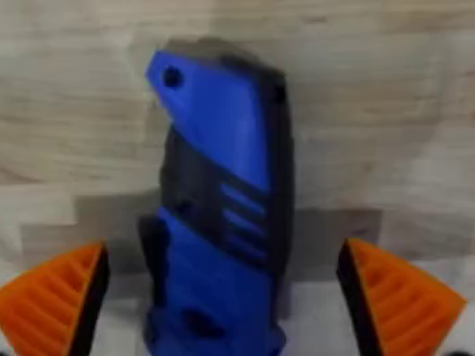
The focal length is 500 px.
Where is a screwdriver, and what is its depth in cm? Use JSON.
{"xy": [222, 176], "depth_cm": 15.6}
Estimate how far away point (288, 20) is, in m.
0.171
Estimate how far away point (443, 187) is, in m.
0.200
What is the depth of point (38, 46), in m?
0.171
